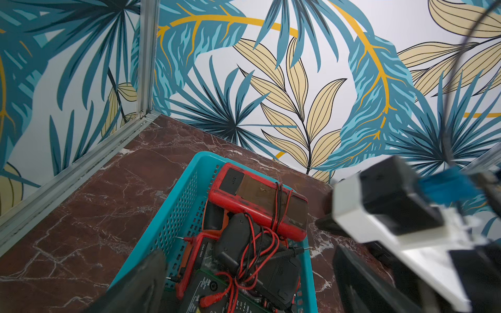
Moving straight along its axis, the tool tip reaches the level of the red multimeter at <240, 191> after 197 mm.
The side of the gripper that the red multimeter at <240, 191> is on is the left.
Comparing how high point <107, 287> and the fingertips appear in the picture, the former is lower.
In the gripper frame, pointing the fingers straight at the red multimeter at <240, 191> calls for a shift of 17 mm left and 113 mm down.
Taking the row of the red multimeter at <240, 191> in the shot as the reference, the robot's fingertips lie below it.
